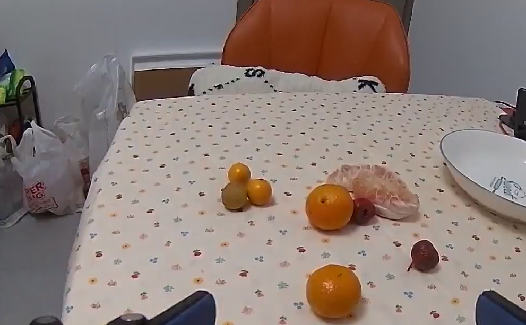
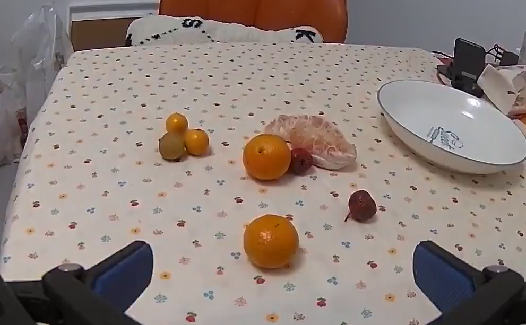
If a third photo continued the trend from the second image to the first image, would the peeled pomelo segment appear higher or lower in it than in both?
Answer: lower
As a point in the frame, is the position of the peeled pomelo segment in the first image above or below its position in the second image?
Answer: below
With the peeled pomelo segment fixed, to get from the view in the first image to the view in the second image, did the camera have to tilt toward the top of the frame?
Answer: no
